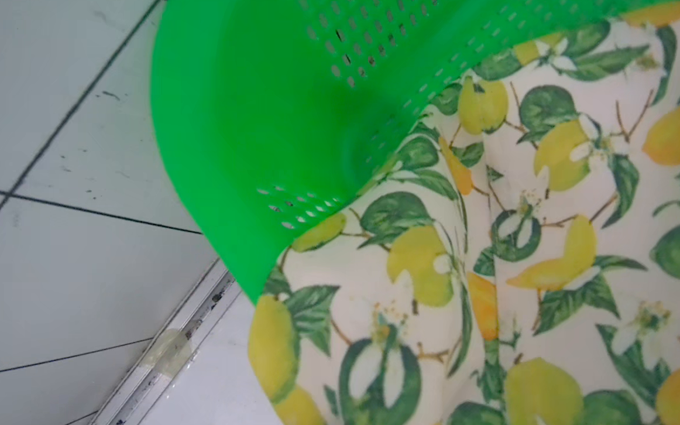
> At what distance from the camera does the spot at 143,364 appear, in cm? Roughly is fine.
About 24 centimeters from the camera.
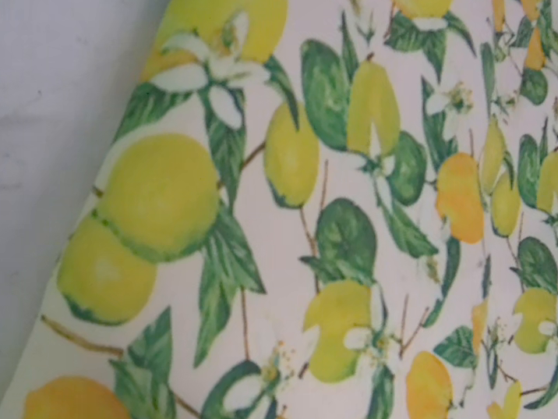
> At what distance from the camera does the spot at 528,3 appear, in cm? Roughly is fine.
About 22 centimeters from the camera.
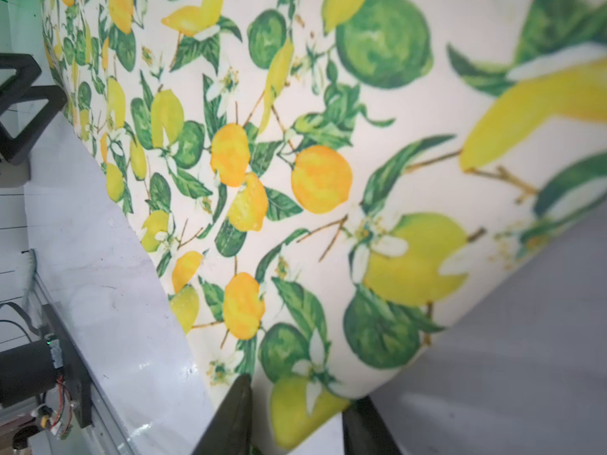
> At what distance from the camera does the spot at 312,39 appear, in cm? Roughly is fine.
About 8 centimeters from the camera.
